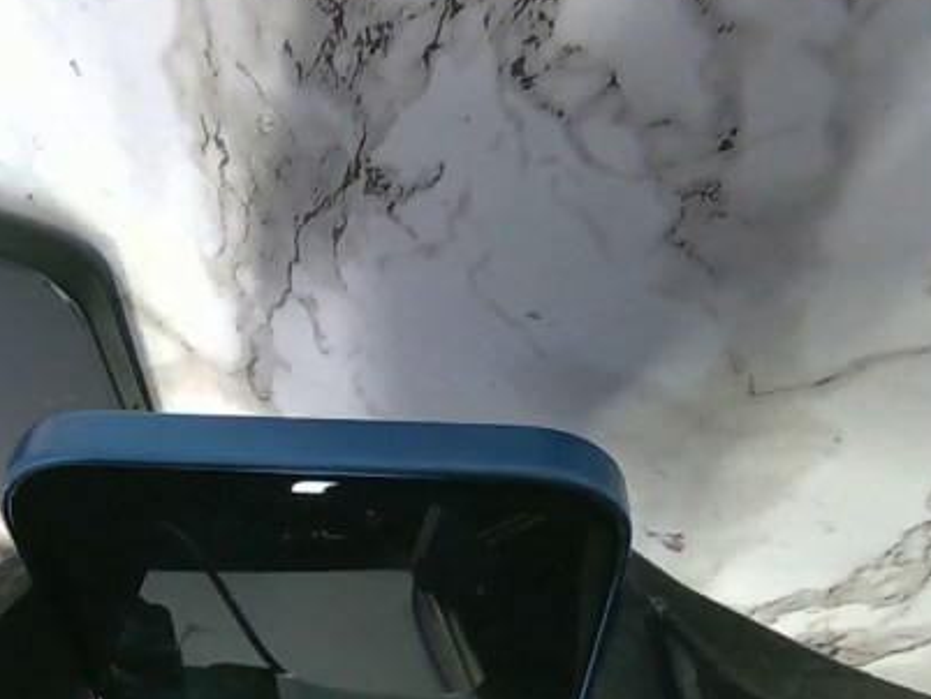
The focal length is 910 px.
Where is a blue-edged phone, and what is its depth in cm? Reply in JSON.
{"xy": [336, 619], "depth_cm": 11.5}
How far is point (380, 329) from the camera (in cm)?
16.1
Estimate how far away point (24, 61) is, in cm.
14.0
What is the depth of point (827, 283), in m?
0.120
